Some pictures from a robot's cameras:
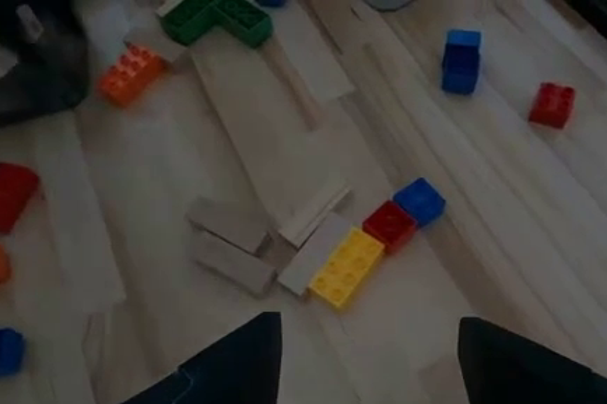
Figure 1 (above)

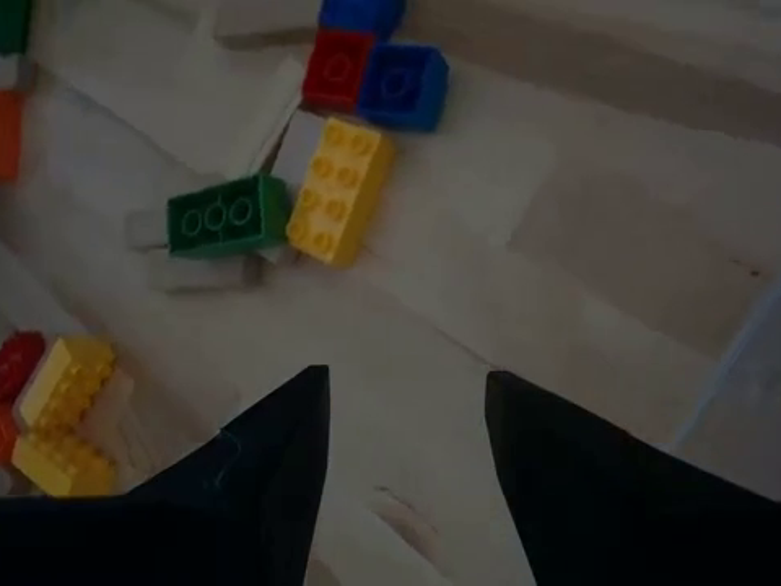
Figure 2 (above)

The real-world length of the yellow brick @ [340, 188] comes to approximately 7 centimeters.
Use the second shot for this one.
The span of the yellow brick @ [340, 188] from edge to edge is 4 centimeters.
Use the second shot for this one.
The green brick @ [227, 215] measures 4 centimeters across.
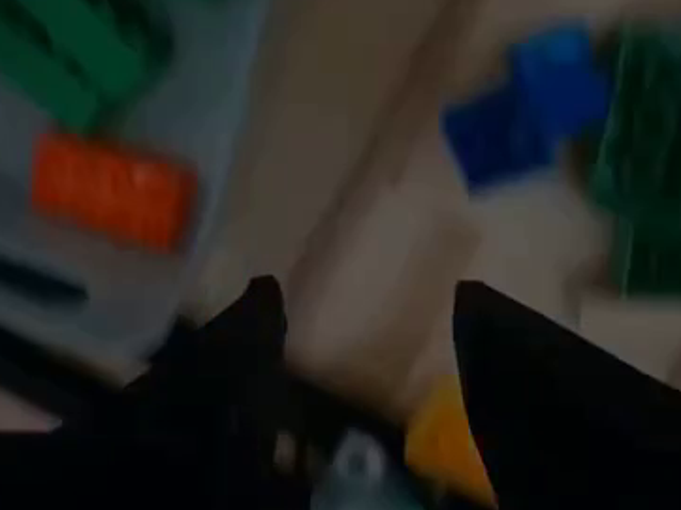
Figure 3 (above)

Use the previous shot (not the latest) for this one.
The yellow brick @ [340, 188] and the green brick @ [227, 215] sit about 6 centimeters from each other.
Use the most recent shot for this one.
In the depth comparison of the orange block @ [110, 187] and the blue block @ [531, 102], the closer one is the blue block.
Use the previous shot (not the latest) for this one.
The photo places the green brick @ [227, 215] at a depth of 26 centimeters.
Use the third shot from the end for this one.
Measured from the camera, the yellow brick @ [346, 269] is 36 centimeters away.
